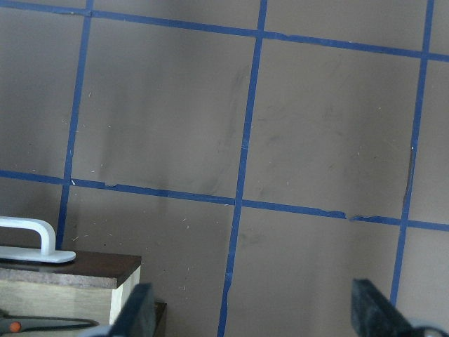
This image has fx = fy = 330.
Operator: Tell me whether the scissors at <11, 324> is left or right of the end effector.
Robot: Left
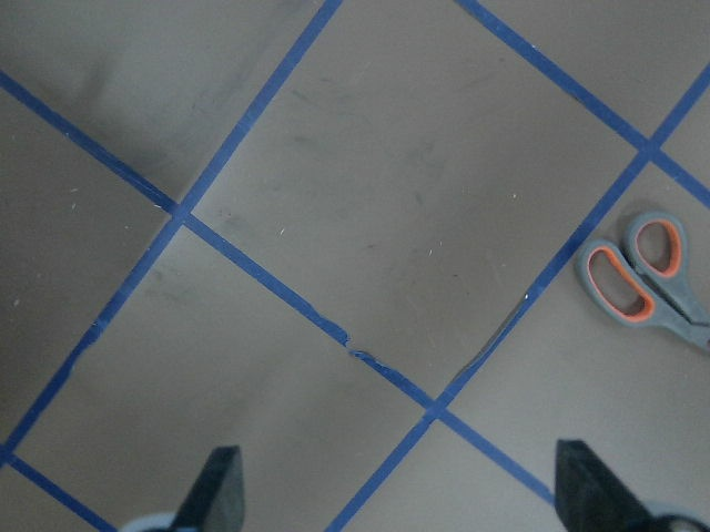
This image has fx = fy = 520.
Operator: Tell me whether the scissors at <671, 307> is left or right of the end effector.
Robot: Right
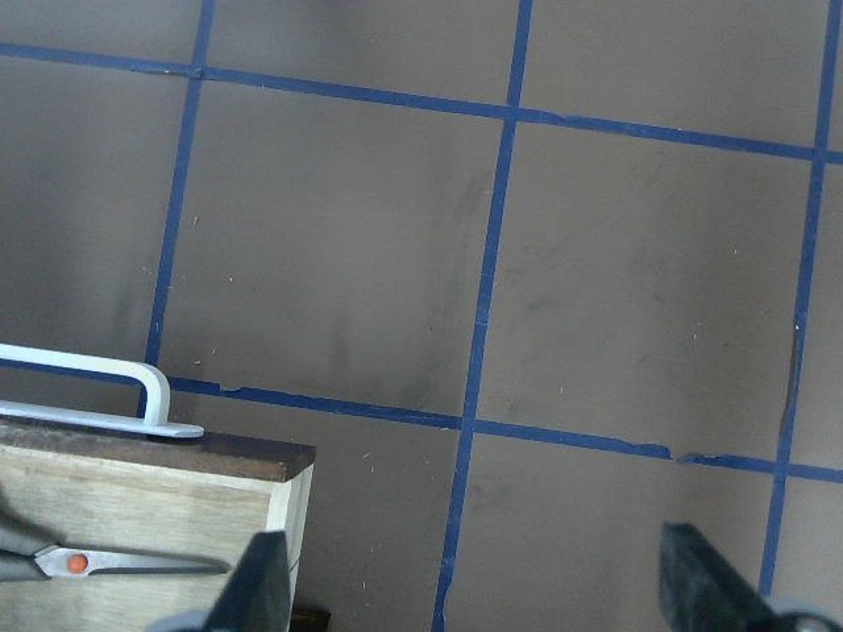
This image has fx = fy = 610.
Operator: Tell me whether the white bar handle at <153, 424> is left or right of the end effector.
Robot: Left
